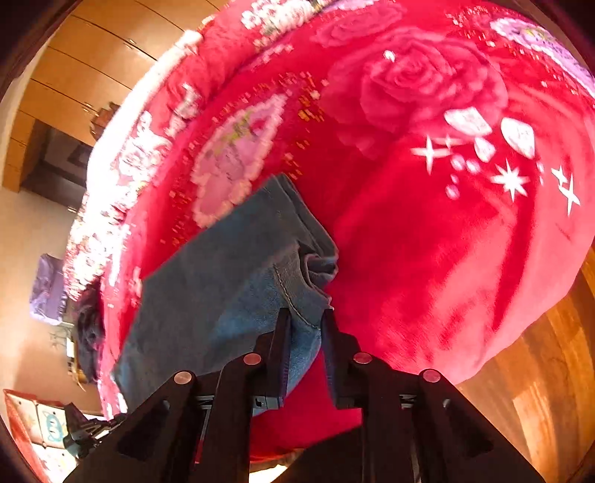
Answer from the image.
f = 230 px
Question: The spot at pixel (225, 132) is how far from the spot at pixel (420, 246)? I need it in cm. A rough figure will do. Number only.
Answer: 38

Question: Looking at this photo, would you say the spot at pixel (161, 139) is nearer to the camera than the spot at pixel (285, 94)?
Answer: No.

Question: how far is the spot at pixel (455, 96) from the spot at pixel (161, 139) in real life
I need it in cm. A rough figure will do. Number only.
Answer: 69

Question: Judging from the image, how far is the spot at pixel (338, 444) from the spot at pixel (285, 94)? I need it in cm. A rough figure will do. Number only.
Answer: 43

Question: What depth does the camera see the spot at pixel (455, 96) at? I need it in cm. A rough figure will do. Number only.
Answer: 15

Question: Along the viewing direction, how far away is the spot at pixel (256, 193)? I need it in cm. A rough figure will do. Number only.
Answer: 22

